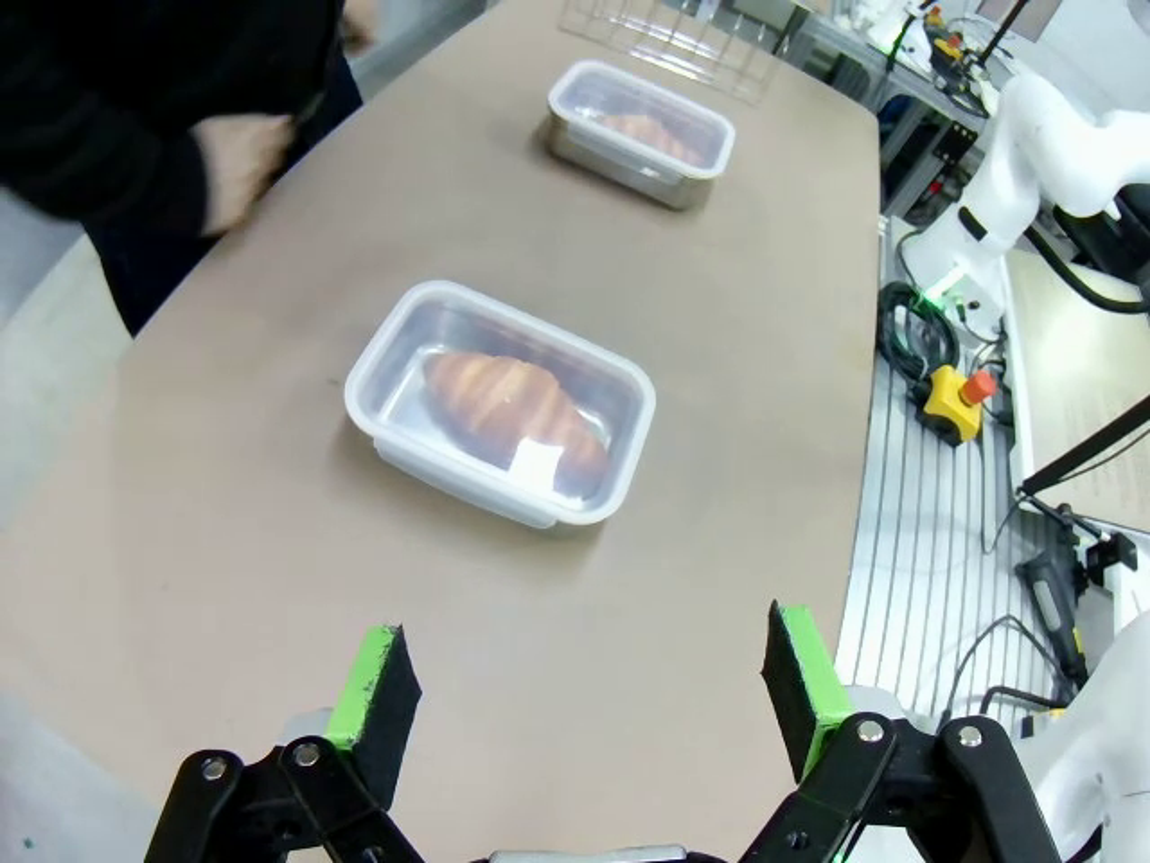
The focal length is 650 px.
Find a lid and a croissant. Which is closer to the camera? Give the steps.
Lid: pixel (617, 106), depth ≈ 67.0 cm
Croissant: pixel (496, 403), depth ≈ 43.9 cm
Compare the depths: 43.9 < 67.0
Closer to the camera: croissant
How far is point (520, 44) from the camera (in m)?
0.74
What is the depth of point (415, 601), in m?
0.40
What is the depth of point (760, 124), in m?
0.79
